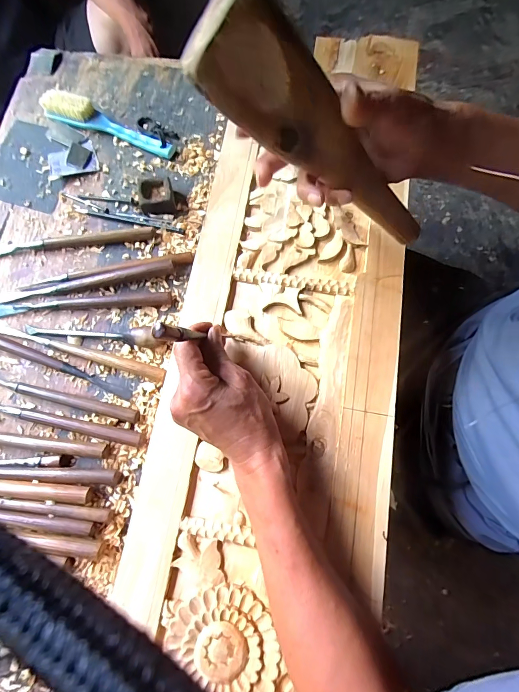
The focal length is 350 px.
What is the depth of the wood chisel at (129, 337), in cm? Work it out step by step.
Opposite edges: (28, 334), (152, 335)
Actual size across the line of sight ≈ 16.2 cm
Size in the image = sqrt((152 - 28)^2 + (335 - 334)^2) = 124 px
Depth = focal length * actual size / size in the image = 350 * 16.2 / 124 = 45.7 cm
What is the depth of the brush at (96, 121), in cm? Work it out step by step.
Opposite edges: (39, 99), (175, 146)
Actual size across the line of sight ≈ 22.2 cm
Size in the image = sqrt((175 - 39)^2 + (146 - 99)^2) = 144 px
Depth = focal length * actual size / size in the image = 350 * 22.2 / 144 = 54.0 cm
